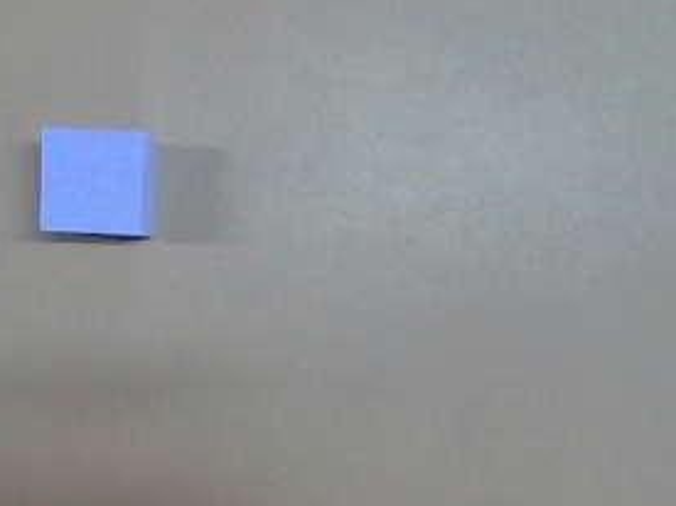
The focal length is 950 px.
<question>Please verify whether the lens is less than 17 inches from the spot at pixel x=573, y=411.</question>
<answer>No</answer>
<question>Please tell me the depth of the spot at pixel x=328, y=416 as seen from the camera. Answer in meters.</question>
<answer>It's about 0.622 meters away.</answer>
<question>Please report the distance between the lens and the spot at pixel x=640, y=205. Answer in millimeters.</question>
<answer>The spot at pixel x=640, y=205 sits about 631 millimeters away.</answer>
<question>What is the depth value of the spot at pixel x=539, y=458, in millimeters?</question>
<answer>631 millimeters from the camera.</answer>
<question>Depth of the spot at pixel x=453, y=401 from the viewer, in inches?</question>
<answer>Somewhere near 24.7 inches.</answer>
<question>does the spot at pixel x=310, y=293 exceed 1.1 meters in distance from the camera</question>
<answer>No</answer>
